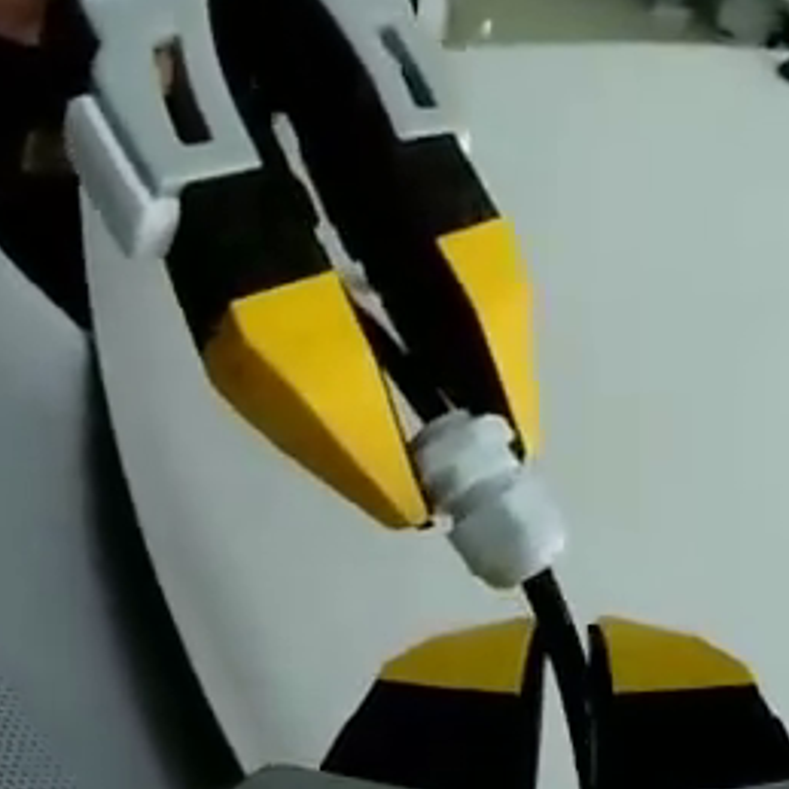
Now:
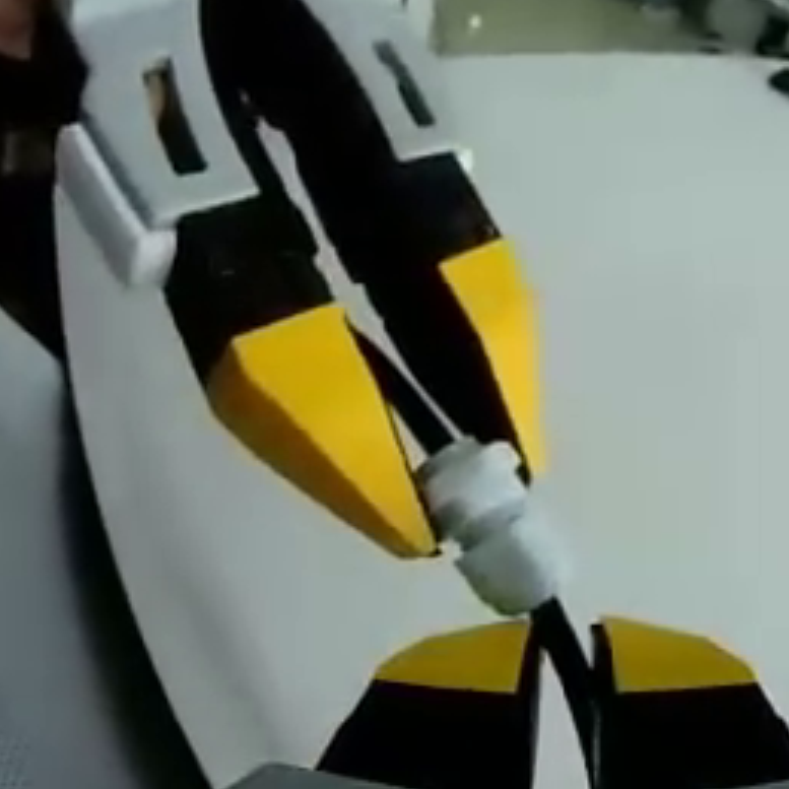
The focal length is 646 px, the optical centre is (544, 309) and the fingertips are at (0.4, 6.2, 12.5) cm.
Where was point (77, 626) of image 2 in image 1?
[103, 601]
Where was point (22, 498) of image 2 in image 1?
[48, 468]
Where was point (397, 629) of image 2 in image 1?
[404, 621]
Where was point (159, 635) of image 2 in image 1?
[180, 602]
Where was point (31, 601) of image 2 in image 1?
[55, 568]
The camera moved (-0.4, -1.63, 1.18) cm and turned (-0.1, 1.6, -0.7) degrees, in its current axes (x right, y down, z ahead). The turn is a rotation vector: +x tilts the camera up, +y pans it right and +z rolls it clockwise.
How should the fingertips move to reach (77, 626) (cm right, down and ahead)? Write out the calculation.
In image 1: (103, 601)
Lens distortion: too large to triangulate
Depth: about 20.4 cm
Right of the camera: about -20.7 cm
Down from the camera: about 14.0 cm
From the fingertips = (right, down, depth) - fingertips = (-20.7, 14.0, 20.4) - (0.4, 6.2, 12.5) = (-21.1, 7.8, 7.9) cm
Would closing now pinch that exact spot? no
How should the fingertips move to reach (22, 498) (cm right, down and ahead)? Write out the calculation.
In image 1: (48, 468)
Lens distortion: too large to triangulate
Depth: about 22.1 cm
Right of the camera: about -24.7 cm
Down from the camera: about 8.9 cm
From the fingertips = (right, down, depth) - fingertips = (-24.7, 8.9, 22.1) - (0.4, 6.2, 12.5) = (-25.1, 2.7, 9.6) cm
Would closing now pinch that exact spot? no
